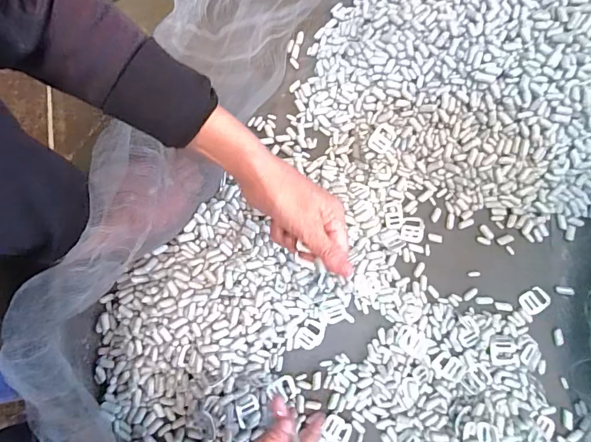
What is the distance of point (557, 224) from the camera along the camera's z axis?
1.664 feet

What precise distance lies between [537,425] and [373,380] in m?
0.18

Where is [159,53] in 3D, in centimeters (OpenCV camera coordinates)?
(-10.5, -13.0, 32.1)

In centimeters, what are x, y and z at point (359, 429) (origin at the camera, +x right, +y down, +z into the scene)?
(7.1, 23.2, 46.1)

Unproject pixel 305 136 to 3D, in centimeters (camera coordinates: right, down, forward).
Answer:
(1.3, -11.0, 53.6)

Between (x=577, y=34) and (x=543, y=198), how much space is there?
0.18m

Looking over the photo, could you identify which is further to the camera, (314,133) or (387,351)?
(314,133)

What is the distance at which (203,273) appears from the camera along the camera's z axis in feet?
1.54

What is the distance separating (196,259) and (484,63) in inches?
15.15

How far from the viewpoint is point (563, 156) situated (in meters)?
0.48

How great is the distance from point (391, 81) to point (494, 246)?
0.24 meters

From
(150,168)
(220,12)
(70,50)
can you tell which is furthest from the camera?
(220,12)

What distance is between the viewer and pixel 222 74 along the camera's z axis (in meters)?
0.48

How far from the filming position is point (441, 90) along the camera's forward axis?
0.48 meters

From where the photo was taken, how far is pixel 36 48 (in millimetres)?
279

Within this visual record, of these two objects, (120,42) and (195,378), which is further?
(195,378)

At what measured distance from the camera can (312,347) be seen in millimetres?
481

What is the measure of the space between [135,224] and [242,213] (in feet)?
0.42

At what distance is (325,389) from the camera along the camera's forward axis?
18.56 inches

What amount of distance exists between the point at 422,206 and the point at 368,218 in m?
0.08

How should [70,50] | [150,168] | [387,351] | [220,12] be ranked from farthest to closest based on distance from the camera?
[220,12] → [387,351] → [150,168] → [70,50]

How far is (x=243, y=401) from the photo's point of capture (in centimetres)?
45.5

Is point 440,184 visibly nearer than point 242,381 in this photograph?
No
